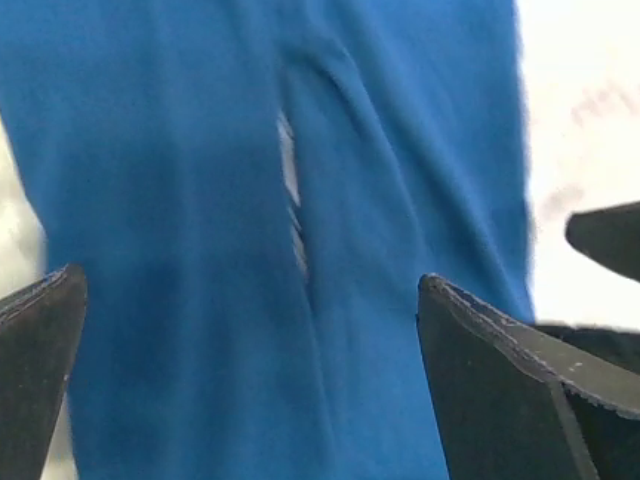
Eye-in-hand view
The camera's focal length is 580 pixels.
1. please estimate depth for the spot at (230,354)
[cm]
Its depth is about 18.7 centimetres.
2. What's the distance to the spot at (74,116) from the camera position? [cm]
It's about 15.6 centimetres away.
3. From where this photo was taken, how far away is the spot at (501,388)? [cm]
Looks like 9.8 centimetres.
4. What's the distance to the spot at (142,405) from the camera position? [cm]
Roughly 18.2 centimetres.
